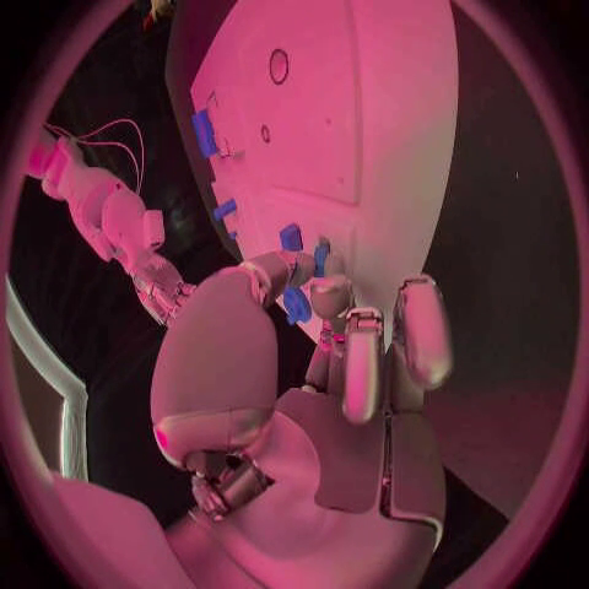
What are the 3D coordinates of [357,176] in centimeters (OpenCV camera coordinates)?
(3.7, -5.7, 8.8)

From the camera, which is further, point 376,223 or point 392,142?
point 376,223

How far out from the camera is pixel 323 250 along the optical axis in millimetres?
130

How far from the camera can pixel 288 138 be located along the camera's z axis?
0.106 metres

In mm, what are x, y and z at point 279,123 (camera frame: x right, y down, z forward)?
(-13, -107, 104)

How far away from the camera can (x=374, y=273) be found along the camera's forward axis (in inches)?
4.65

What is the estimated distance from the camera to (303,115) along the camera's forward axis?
0.284 feet

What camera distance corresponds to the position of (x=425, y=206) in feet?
0.226

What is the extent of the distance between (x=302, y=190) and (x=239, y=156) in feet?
0.374

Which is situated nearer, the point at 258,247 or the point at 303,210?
the point at 303,210

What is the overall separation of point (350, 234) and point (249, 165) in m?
0.137

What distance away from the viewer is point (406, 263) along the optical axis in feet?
0.309

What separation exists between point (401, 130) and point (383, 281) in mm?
83

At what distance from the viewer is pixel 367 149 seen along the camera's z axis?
7.6 centimetres

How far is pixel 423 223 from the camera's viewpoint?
0.074 m

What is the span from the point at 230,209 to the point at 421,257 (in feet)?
0.826
